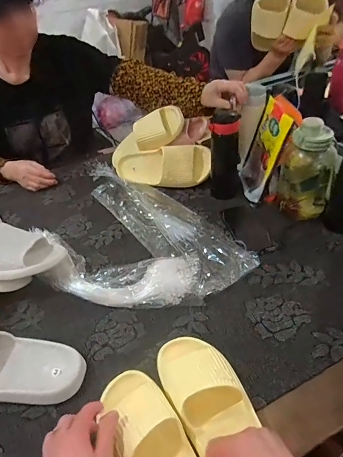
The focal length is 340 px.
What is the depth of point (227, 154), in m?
0.786
